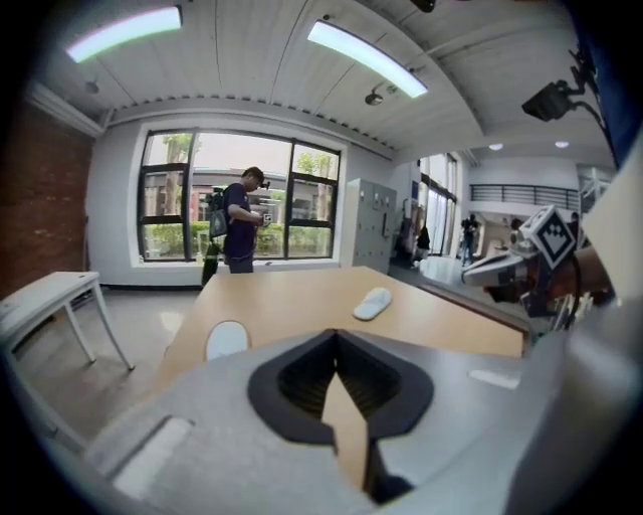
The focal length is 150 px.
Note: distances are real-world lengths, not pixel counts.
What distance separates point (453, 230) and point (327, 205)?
570.0 centimetres

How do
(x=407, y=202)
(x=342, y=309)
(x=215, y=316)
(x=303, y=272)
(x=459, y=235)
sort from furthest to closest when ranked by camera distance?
(x=459, y=235) → (x=407, y=202) → (x=303, y=272) → (x=342, y=309) → (x=215, y=316)

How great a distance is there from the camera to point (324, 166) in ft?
8.647

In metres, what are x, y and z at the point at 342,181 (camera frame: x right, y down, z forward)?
(0.277, -1.358, 2.631)

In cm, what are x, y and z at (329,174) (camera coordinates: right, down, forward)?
(3.6, -155.1, 271.3)

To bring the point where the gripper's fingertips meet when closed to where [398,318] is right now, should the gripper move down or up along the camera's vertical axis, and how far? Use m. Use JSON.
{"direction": "down", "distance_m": 0.164}

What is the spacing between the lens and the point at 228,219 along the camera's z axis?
111.9cm

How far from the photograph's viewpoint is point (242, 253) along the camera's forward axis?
3.963 feet

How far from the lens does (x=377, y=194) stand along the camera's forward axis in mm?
2367

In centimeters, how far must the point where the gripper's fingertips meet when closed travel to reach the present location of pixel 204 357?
34.8

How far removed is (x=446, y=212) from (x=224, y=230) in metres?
6.566

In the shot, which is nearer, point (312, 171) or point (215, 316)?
point (215, 316)

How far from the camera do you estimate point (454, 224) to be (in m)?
5.052

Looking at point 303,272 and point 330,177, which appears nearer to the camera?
point 303,272

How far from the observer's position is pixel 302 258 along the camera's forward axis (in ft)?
9.230

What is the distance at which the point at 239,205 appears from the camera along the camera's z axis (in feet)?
3.493

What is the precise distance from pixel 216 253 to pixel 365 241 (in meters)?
2.067

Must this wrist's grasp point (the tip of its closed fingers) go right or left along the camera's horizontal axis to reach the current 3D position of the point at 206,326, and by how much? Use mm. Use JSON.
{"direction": "left", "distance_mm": 345}

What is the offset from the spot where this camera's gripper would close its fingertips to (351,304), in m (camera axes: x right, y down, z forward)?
(0.083, 0.135, 0.442)

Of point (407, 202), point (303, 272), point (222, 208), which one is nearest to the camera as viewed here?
point (303, 272)

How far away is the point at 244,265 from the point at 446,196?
21.522ft

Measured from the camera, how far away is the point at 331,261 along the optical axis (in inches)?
112.29

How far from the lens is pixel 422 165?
3.703m

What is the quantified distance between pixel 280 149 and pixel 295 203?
3.291 feet

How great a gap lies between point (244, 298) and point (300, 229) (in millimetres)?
2289

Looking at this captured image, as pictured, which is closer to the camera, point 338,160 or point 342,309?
point 342,309

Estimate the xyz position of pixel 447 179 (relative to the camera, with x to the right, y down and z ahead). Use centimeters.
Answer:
(455.2, -284.5, 445.5)
